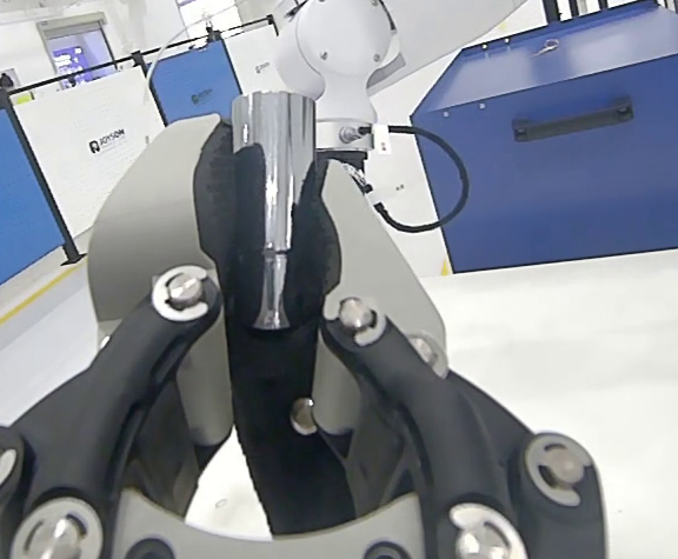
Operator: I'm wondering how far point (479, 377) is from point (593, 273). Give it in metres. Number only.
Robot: 0.217
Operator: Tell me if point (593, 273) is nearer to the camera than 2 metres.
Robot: Yes
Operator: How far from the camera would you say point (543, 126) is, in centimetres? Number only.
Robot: 73.8
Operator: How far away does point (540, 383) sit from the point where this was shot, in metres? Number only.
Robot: 0.582
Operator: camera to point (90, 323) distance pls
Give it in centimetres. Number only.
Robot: 259.9
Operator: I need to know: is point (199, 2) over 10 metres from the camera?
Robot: No
